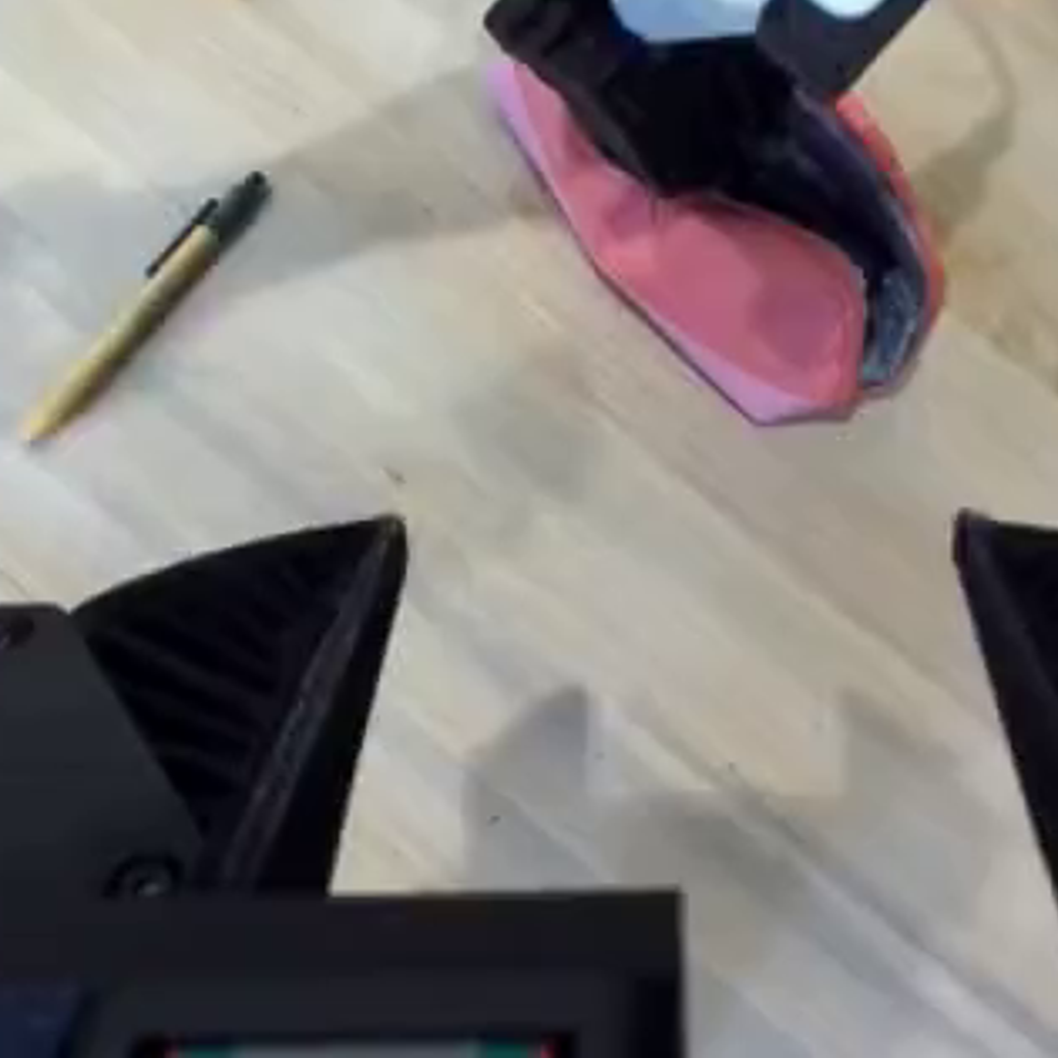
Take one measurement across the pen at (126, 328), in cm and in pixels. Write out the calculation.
Physical size ≈ 14.7 cm
Edges: (28, 441), (262, 173)
Size in pixels = √((262 − 28)² + (441 − 173)²) = 356 px
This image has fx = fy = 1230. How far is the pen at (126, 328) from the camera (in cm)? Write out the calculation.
Depth = focal length × physical size / size in pixels = 1230 × 14.7 / 356 = 50.8 cm
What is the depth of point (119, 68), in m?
0.54
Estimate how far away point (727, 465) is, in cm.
52.7
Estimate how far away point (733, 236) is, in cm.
47.9
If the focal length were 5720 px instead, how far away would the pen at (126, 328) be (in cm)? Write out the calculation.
Depth = focal length × physical size / size in pixels = 5720 × 14.7 / 356 = 236.2 cm
